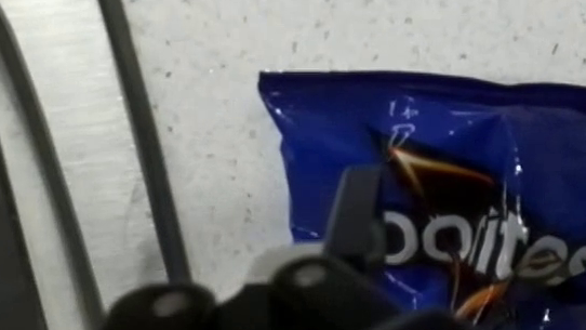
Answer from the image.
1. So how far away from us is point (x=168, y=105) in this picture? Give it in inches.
approx. 10.4 inches
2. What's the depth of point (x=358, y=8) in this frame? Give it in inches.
approx. 9.8 inches
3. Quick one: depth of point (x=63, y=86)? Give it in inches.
approx. 10.4 inches
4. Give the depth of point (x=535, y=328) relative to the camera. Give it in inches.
approx. 9.0 inches
